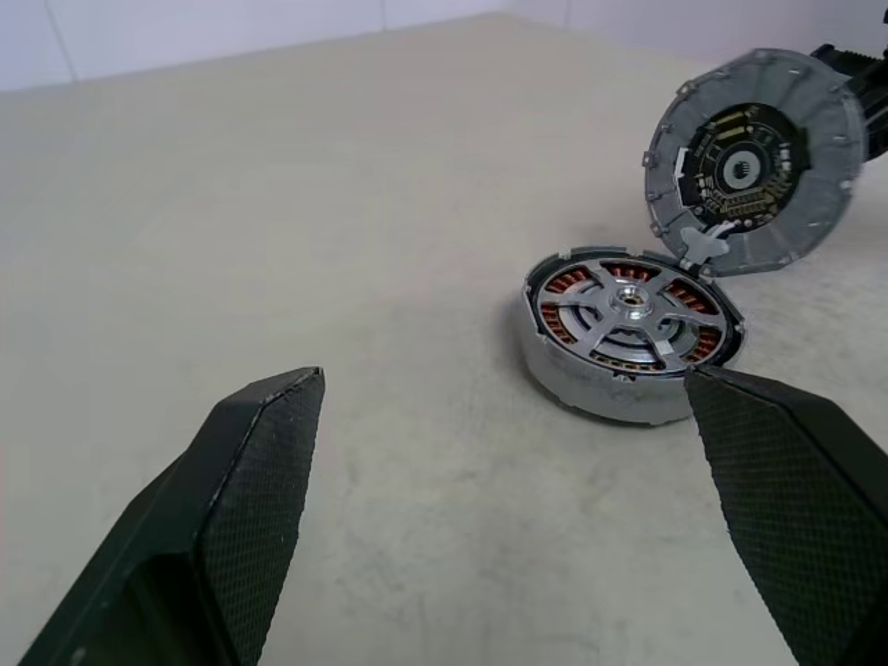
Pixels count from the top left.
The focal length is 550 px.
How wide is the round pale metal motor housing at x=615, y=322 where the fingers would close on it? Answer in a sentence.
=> I'd put it at 8.1 cm.
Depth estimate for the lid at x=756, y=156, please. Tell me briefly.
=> About 22.5 cm.
